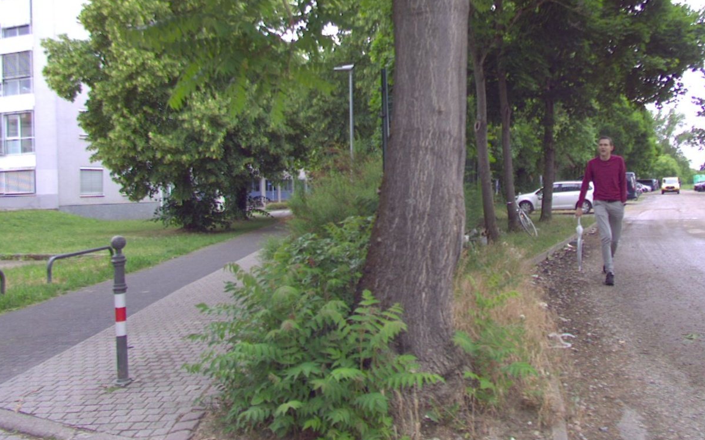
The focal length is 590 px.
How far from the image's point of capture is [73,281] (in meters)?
9.06

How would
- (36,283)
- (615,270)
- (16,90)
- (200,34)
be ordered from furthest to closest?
(16,90) → (36,283) → (615,270) → (200,34)

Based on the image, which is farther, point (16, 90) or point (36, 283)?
point (16, 90)

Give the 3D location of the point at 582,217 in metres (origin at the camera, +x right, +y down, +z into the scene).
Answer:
(3.36, -0.04, 8.34)

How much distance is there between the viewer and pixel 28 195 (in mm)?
32199

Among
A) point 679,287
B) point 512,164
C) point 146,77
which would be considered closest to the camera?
point 679,287

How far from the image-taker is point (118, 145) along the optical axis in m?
17.7

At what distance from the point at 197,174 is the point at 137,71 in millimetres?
3356

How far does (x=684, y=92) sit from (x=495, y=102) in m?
6.89

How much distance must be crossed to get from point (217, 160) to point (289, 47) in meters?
14.5

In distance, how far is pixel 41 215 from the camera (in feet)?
93.4

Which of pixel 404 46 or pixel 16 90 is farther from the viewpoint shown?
pixel 16 90

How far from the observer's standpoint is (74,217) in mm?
29898

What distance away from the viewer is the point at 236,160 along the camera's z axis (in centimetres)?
1845

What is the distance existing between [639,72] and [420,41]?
15.8 metres

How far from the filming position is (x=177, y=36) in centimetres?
438

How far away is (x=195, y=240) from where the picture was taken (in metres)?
16.3

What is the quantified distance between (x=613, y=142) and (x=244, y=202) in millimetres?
21987

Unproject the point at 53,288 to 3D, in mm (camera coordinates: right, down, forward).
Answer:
(-4104, 905, 8441)

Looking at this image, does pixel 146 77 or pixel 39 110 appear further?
pixel 39 110

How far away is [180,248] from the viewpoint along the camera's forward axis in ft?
46.7

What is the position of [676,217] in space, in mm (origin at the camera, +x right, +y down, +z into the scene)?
(12006, -96, 20955)

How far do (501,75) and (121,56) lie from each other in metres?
10.9
